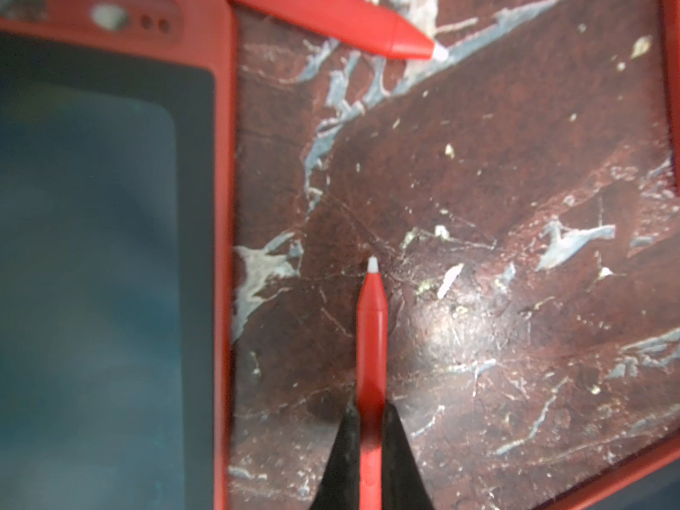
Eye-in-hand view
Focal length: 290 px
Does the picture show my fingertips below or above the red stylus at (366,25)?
below
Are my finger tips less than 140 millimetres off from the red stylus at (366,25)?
yes
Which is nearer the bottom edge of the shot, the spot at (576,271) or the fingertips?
the fingertips
